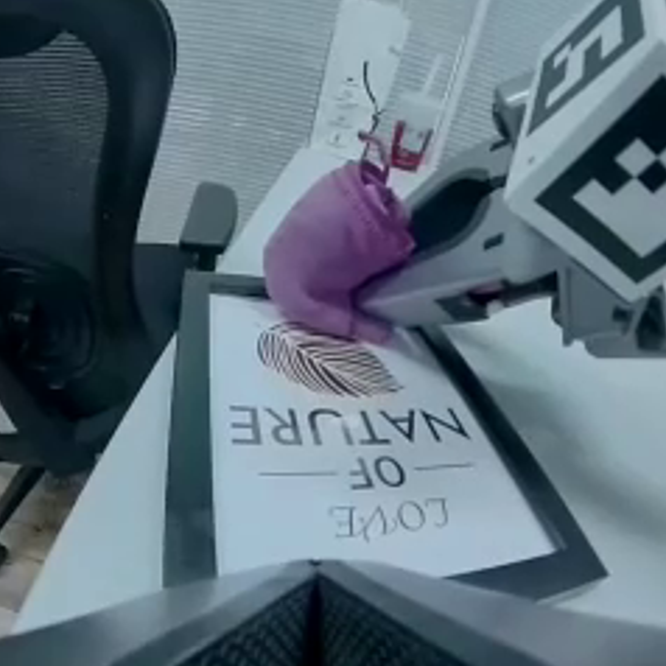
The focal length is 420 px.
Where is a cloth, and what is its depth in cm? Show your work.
Position in the image: (331, 247)
Edges: (282, 216), (411, 256)
Apparent size = sqrt((411 - 282)^2 + (256 - 216)^2) = 135 px
True size: about 7.0 cm
Depth = focal length * true size / apparent size = 420 * 7.0 / 135 = 21.8 cm
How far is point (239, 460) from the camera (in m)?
0.148
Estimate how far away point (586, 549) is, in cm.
14.1
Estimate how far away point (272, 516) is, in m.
0.133
